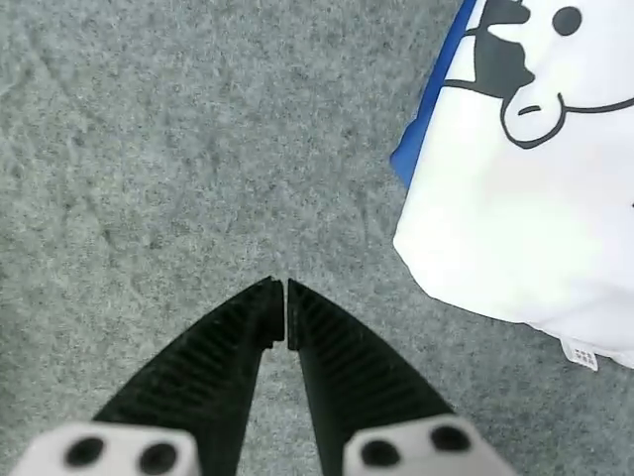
nearer item, the point at (560, 107) vs the point at (263, 323) = point at (263, 323)
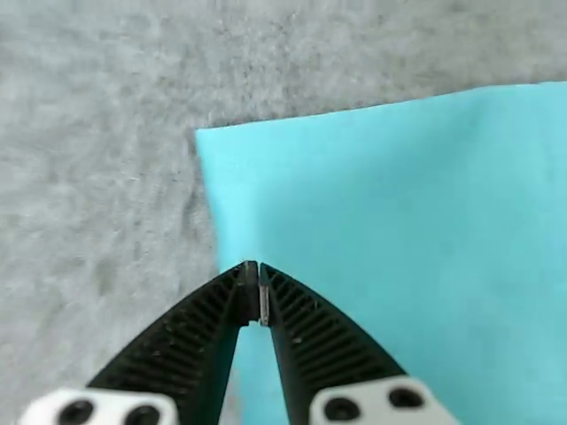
nearer item, the point at (228, 285) vs the teal shirt at (399, 221) = point at (228, 285)
